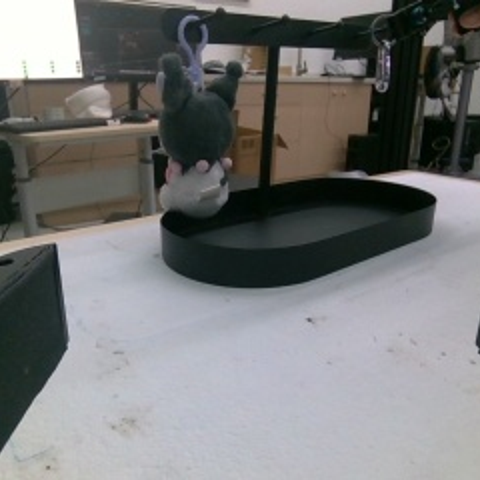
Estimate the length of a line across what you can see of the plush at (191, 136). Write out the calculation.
Actual size ≈ 6.0 cm
Opposite edges: (158, 132), (231, 141)
Size in pixels = √((231 - 158)² + (141 - 132)²) = 74 px
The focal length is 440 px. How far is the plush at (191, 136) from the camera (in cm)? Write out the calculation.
Distance from the camera = focal length × actual size / size in pixels = 440 × 6.0 / 74 = 35.7 cm
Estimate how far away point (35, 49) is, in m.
1.538
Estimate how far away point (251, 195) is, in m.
0.460
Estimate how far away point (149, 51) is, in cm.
186.0
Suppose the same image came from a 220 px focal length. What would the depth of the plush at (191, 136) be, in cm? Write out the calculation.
Distance from the camera = focal length × actual size / size in pixels = 220 × 6.0 / 74 = 17.8 cm
